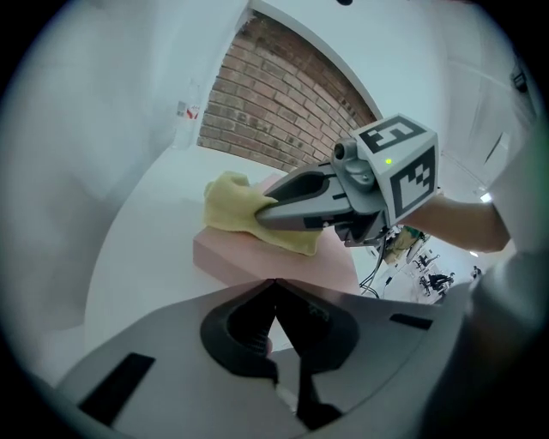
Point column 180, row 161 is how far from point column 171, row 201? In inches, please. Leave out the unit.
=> 7.0
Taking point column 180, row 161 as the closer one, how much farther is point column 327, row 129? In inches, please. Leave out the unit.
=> 17.4
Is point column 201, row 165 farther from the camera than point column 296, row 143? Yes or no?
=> no
